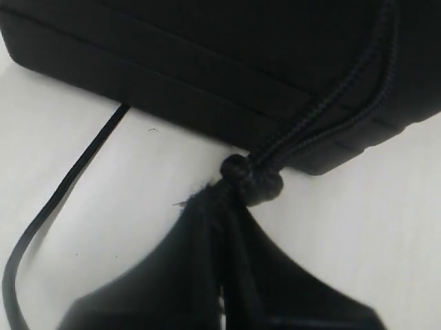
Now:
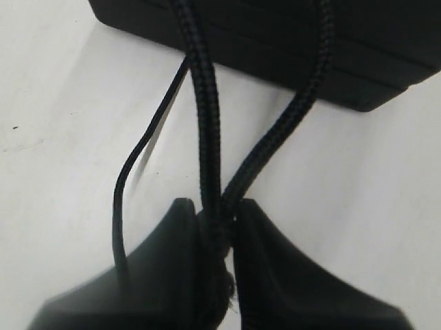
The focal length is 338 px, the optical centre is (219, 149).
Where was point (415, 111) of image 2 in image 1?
[362, 175]
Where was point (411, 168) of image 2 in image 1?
[365, 235]
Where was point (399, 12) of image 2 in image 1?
[373, 64]
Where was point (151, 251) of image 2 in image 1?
on the gripper
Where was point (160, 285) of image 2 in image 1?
on the gripper
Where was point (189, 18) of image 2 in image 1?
moved
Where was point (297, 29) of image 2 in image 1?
[258, 80]
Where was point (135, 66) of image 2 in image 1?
[55, 116]
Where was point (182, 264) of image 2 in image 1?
on the gripper
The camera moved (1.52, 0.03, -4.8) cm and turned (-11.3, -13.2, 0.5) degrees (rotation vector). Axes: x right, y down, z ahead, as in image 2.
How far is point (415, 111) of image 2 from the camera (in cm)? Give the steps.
Same point in image 1: (362, 175)
Lens distortion: small
With the camera's turn undone = (362, 175) rotated by (11.3, 13.2, -0.5) degrees = (467, 105)
Disparity in x = 467 - 415 = 52 px
Pixels from centre = 467 - 219 = 248 px
Depth = (focal length · move right - pixels from centre · move ahead) / disparity = (338 · 1.52 - 248 · (-4.8)) / 52 = (513.76 - (-1190.4)) / 52 = 1704.16 / 52 = 32.8 cm
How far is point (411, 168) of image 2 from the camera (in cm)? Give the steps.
Same point in image 1: (365, 235)
Lens distortion: small
With the camera's turn undone = (365, 235) rotated by (11.3, 13.2, -0.5) degrees = (463, 172)
Disparity in x = 463 - 411 = 52 px
Pixels from centre = 463 - 219 = 244 px
Depth = (focal length · move right - pixels from centre · move ahead) / disparity = (338 · 1.52 - 244 · (-4.8)) / 52 = (513.76 - (-1171.2)) / 52 = 1684.96 / 52 = 32.4 cm
